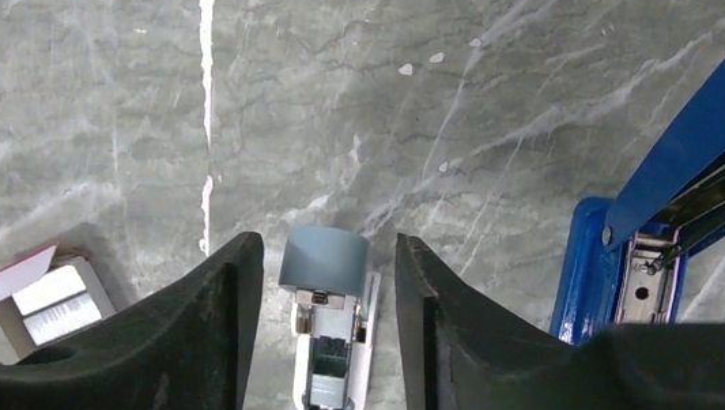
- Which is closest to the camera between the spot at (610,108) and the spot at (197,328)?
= spot at (197,328)
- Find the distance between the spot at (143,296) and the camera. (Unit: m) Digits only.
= 0.229
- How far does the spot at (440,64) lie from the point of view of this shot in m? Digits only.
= 0.195
